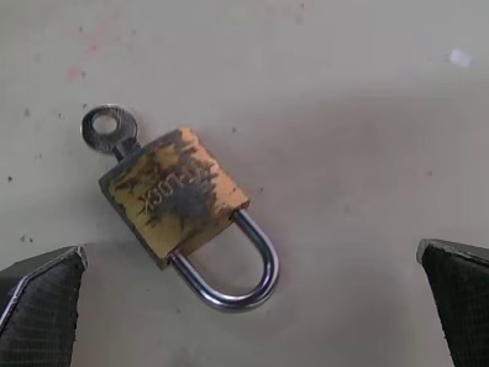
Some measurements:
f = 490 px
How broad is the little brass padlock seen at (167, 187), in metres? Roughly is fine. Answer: 0.02 m
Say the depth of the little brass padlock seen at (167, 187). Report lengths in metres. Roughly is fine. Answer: 0.10 m
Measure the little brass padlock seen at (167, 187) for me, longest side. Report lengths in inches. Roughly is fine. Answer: 2 in
